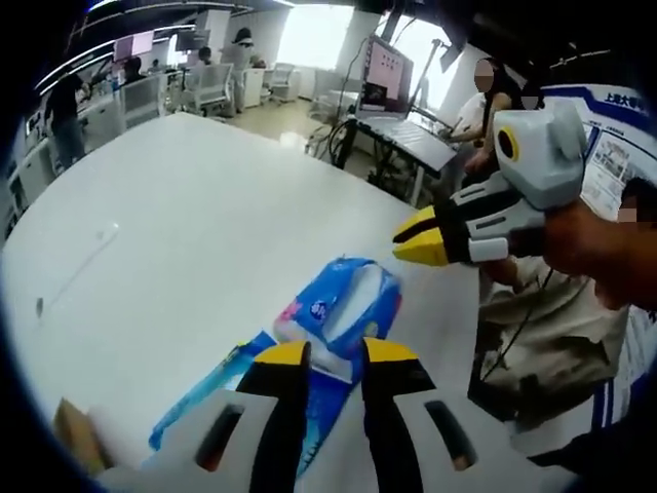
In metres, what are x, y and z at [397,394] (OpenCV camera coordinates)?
(0.022, 0.055, 0.063)

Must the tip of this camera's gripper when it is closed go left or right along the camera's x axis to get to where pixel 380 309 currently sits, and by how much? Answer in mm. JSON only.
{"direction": "right", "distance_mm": 46}

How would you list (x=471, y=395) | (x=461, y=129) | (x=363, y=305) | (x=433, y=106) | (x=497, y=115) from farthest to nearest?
1. (x=433, y=106)
2. (x=461, y=129)
3. (x=471, y=395)
4. (x=363, y=305)
5. (x=497, y=115)

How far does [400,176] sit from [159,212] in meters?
2.174

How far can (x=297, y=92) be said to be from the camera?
3685mm

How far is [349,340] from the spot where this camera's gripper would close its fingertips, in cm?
7.1

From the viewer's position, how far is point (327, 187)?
1.398 feet

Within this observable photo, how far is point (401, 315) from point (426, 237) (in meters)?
0.146

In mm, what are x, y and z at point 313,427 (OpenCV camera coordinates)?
(-19, 152, 132)

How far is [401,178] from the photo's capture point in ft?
6.898

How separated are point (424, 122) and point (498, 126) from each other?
67.91 inches

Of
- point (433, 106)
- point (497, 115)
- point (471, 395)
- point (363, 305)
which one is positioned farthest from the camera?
point (433, 106)

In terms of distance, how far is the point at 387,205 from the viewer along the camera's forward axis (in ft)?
1.438

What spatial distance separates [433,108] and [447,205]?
13.717ft

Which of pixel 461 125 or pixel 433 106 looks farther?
pixel 433 106

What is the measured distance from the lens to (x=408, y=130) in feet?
1.855

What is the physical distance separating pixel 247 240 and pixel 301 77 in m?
4.778

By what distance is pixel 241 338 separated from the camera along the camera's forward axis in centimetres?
19.8

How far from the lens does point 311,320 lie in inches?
7.21

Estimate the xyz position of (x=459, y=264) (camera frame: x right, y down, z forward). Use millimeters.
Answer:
(240, 39, 374)

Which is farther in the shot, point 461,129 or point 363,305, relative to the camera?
point 461,129

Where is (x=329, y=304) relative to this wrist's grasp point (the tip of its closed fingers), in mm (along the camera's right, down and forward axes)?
(-4, 5, 70)

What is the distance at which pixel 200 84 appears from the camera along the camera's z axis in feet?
5.420

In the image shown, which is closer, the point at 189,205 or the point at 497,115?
the point at 497,115

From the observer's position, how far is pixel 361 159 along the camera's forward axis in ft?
8.088

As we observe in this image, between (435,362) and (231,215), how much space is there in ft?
1.193

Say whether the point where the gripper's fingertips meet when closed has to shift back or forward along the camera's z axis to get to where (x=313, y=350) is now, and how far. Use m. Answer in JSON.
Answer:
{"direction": "forward", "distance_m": 0.049}
